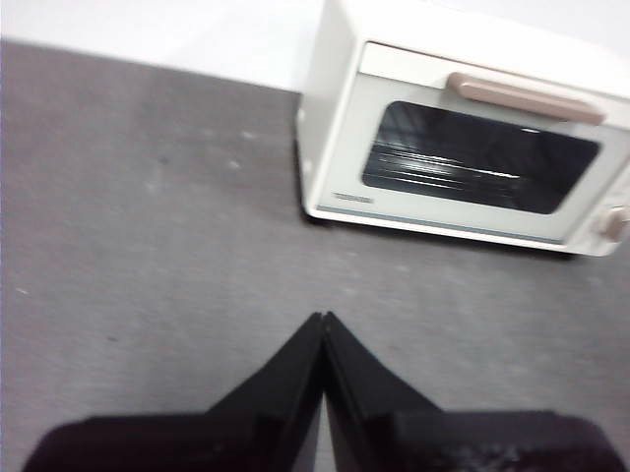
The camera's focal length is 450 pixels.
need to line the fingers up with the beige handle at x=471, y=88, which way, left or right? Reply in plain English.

From what I can see, right.

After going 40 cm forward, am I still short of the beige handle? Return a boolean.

False

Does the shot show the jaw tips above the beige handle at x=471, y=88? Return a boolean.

False.

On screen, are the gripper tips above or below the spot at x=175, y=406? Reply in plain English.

In the photo, the gripper tips are above the spot at x=175, y=406.

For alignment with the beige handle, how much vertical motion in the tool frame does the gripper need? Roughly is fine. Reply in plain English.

Target offset 6 cm up.

